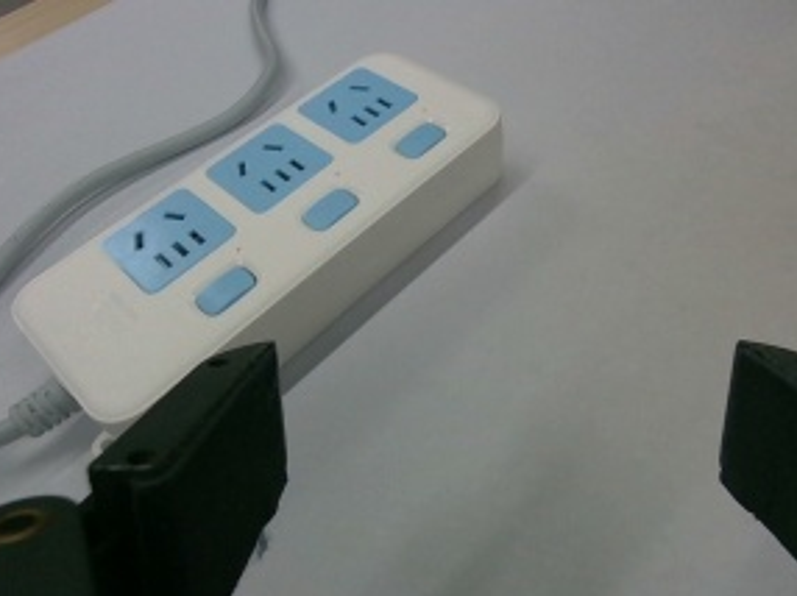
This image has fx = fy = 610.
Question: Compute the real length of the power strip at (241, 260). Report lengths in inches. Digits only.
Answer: 6.5

